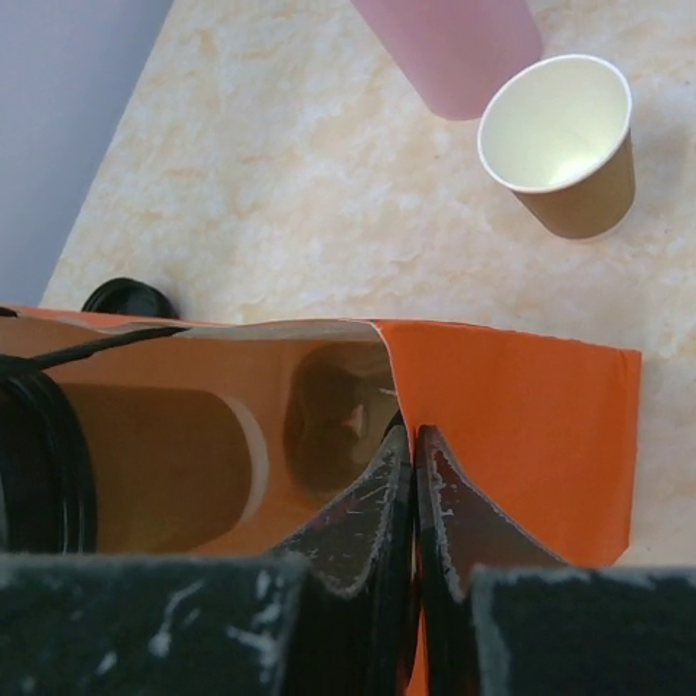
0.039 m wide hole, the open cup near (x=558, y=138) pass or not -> no
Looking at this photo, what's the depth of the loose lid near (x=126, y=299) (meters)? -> 0.57 m
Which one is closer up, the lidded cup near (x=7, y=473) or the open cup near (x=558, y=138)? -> the lidded cup
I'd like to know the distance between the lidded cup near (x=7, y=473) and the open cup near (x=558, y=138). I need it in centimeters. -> 35 cm
